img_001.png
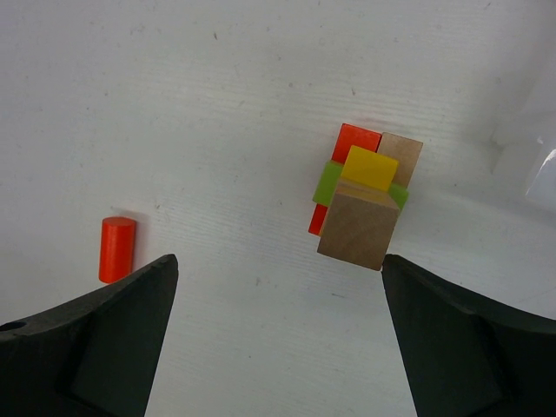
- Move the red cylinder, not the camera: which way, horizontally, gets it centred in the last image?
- Right
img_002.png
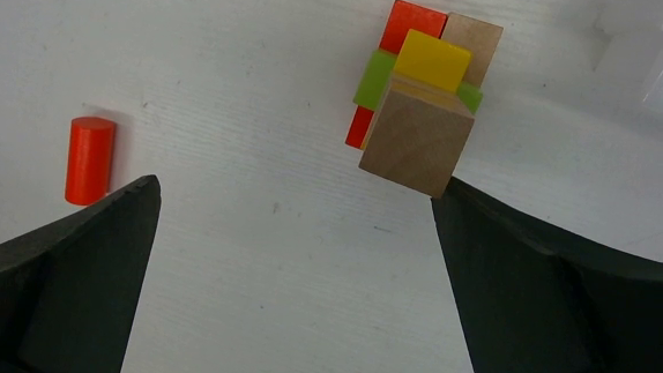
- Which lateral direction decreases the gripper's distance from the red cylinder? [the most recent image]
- Left
